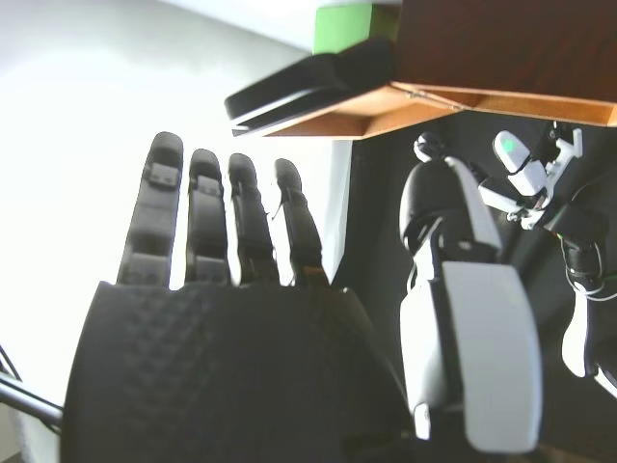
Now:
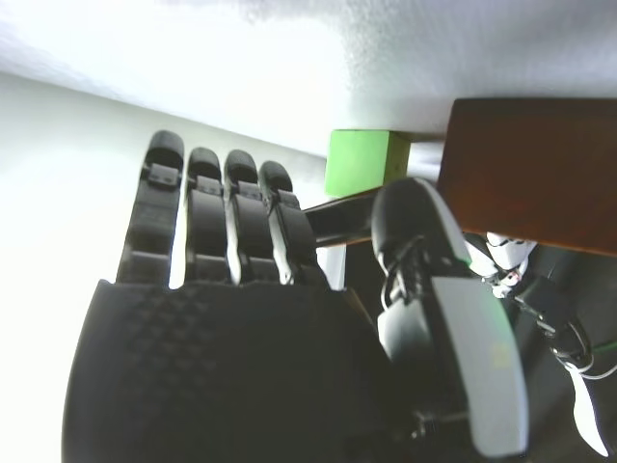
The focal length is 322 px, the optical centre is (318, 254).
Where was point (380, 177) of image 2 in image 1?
hidden
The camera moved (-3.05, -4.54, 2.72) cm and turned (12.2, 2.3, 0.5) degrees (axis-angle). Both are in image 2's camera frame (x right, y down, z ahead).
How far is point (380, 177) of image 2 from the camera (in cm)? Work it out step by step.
Match in image 1: hidden, so can't triangulate
Depth ≈ 30.2 cm
